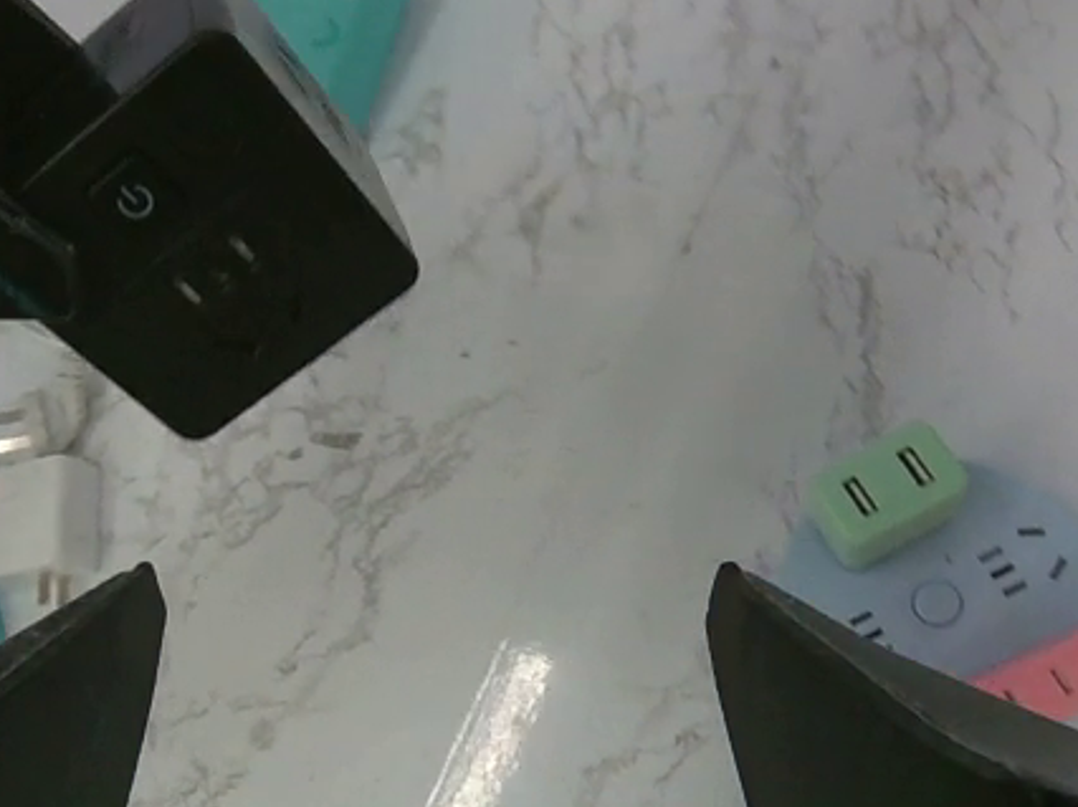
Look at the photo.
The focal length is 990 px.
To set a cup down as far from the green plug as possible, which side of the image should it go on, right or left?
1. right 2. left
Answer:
2.
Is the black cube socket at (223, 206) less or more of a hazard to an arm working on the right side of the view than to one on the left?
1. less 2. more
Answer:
1.
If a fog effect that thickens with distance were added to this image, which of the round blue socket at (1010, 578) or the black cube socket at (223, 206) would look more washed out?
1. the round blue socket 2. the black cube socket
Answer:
1.
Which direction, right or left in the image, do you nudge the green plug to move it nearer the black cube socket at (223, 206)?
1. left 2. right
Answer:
1.
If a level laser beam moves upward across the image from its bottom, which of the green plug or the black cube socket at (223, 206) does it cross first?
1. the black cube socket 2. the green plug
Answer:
2.
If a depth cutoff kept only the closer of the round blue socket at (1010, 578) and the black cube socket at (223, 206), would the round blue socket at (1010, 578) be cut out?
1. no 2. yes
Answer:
2.
